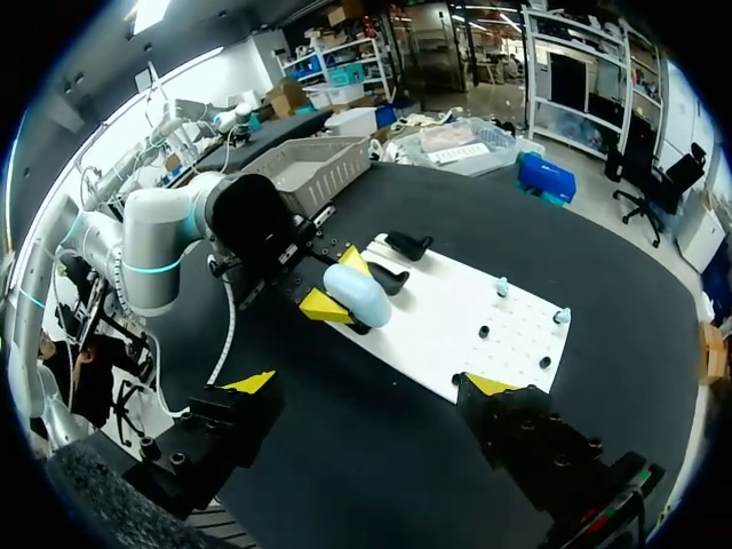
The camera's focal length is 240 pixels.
1. Out of the point at <517, 251> and the point at <318, 124>, which is closer in?
A. the point at <517, 251>
B. the point at <318, 124>
A
2. Out of the point at <304, 368> and the point at <486, 214>, which is closer in?
A. the point at <486, 214>
B. the point at <304, 368>
B
3. Out of the point at <178, 263> and the point at <255, 395>, which is closer in?
A. the point at <178, 263>
B. the point at <255, 395>
B
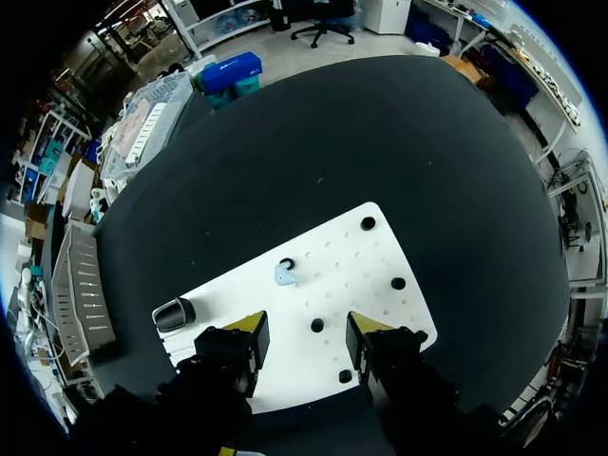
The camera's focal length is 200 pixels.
4. Out of the point at <214, 319> and the point at <263, 128>, which is closer in?
A. the point at <214, 319>
B. the point at <263, 128>
A
5. Out of the point at <402, 144> and the point at <335, 395>, which is closer in?
A. the point at <402, 144>
B. the point at <335, 395>
B
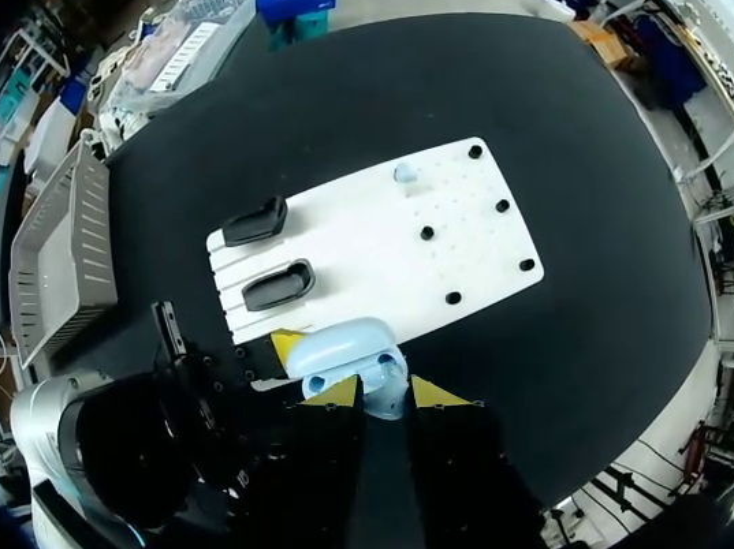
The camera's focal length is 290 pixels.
6. Out of the point at <259, 66> and the point at <364, 215>, which is closer in?
A. the point at <364, 215>
B. the point at <259, 66>
A
7. Out of the point at <398, 63> and the point at <386, 335>, which is closer in?
A. the point at <398, 63>
B. the point at <386, 335>
B
